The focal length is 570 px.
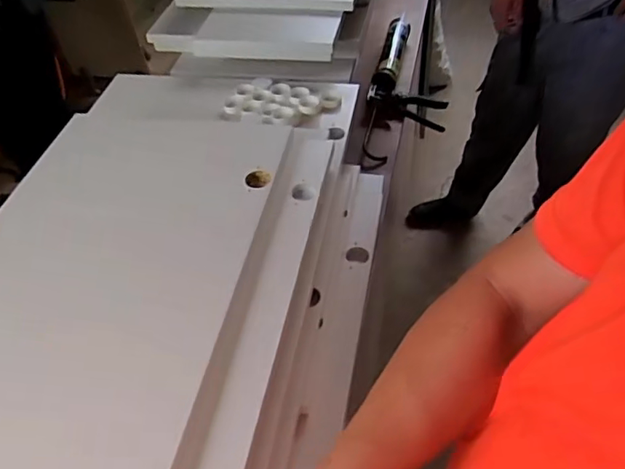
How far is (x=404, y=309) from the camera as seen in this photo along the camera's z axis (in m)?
2.00

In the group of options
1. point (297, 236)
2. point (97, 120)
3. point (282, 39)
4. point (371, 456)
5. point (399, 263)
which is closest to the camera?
point (371, 456)

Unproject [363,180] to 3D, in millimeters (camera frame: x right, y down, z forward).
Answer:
(87, -93, 971)

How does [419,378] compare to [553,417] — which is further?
[419,378]

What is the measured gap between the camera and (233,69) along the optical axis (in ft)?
3.68

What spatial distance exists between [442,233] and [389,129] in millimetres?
909

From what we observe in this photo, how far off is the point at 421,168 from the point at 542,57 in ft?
2.54

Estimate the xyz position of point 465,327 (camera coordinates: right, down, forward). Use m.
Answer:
(0.118, 0.072, 0.435)

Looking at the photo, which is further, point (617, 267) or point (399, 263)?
point (399, 263)

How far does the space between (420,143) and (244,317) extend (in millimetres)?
1713

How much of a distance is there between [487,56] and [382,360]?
1634 mm

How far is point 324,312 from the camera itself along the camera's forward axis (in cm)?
75.7

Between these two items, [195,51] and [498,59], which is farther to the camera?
[498,59]

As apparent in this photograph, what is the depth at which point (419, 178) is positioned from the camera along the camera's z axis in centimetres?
220.8

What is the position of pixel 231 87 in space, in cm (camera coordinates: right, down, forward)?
(-14.6, -26.5, 102.8)

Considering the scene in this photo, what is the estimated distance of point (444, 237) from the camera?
2.04 m

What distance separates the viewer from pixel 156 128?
0.89 m

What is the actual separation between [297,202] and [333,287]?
0.421ft

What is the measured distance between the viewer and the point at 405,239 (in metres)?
1.94

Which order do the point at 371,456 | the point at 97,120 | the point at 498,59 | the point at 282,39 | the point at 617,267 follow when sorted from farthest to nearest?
the point at 498,59, the point at 282,39, the point at 97,120, the point at 371,456, the point at 617,267

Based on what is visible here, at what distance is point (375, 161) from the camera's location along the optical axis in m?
1.11

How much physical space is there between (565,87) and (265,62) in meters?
0.79

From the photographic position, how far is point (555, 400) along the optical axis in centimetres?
32.1
